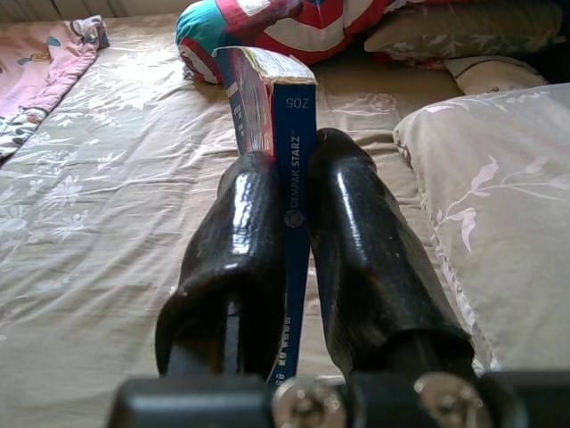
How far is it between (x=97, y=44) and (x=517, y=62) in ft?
3.854

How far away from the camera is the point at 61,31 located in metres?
1.140

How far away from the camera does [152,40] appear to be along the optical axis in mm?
1166

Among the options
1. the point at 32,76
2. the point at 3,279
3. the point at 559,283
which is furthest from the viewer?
the point at 32,76

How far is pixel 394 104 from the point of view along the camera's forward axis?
787 mm

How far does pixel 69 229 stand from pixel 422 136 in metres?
0.623

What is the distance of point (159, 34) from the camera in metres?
1.195

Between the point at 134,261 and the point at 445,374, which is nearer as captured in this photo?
the point at 445,374

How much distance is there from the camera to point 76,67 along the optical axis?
1.032 m

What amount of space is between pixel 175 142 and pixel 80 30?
2.190 ft

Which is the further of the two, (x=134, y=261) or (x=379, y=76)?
(x=379, y=76)

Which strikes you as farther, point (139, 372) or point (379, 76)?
point (379, 76)

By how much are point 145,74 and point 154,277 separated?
708mm

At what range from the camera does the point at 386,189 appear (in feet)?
0.243

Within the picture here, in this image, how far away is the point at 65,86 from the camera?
3.170ft

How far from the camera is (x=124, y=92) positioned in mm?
942

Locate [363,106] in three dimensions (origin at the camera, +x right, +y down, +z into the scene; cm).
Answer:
(18.2, -23.2, 79.3)

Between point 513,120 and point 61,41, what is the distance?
1.259 m

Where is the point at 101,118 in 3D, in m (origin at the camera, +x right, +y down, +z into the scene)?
(-0.442, -0.225, 0.864)

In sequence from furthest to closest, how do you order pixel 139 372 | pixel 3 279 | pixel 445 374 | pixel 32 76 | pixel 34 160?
pixel 32 76 → pixel 34 160 → pixel 3 279 → pixel 139 372 → pixel 445 374

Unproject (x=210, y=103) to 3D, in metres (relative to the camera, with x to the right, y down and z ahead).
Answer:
(-0.175, -0.257, 0.860)

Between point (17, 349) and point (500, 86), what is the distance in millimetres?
937

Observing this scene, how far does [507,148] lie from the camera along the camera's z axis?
49.9cm
